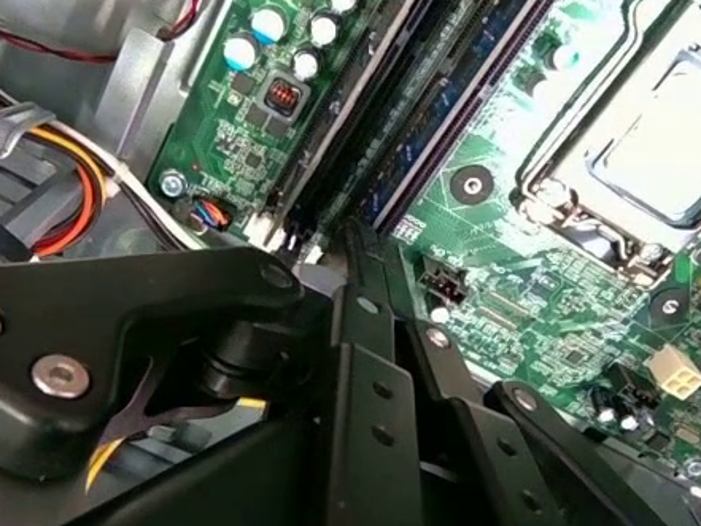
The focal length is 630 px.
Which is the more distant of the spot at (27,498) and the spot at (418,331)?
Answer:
The spot at (418,331).
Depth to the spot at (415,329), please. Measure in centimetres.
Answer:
Around 12.8 cm.
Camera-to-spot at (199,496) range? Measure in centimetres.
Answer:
Around 6.7 cm.
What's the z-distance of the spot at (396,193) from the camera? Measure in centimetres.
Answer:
Around 17.0 cm.
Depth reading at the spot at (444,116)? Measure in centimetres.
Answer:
Around 16.1 cm.
